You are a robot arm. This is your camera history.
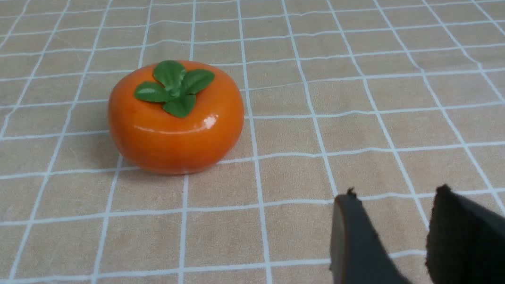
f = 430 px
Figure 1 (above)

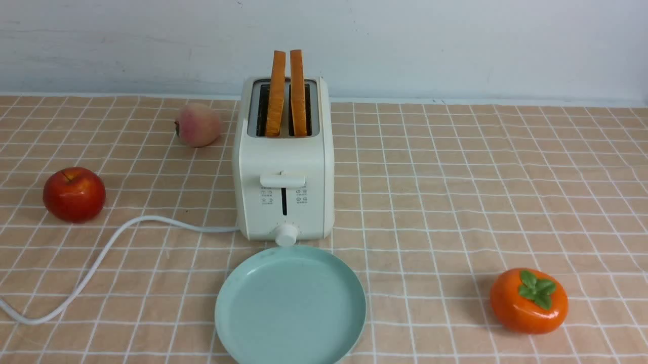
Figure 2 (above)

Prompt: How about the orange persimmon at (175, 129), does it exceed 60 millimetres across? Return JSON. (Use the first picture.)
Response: {"estimate": true}

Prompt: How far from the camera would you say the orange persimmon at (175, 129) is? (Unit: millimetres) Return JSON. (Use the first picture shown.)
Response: {"estimate_mm": 253}

